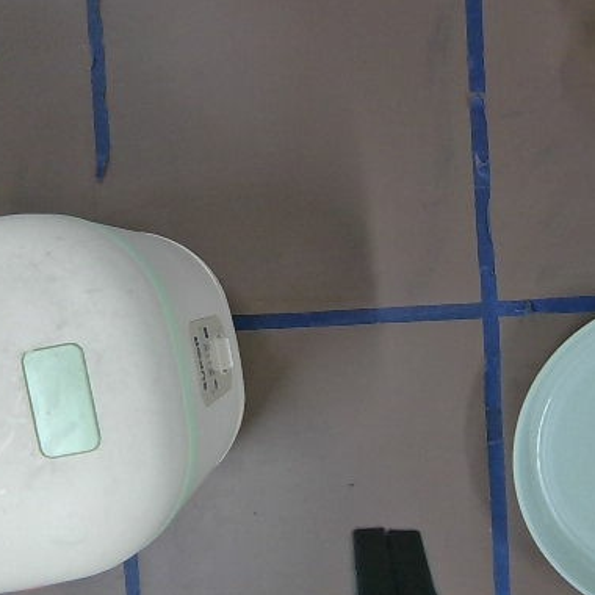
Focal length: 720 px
**Width of the button located at 55,370 greater than 1.3 cm?**
Yes.

**Need the button located at 55,370's length. Answer in cm. Reply in plain English.**
The real-world length of the button located at 55,370 comes to approximately 4.5 cm.

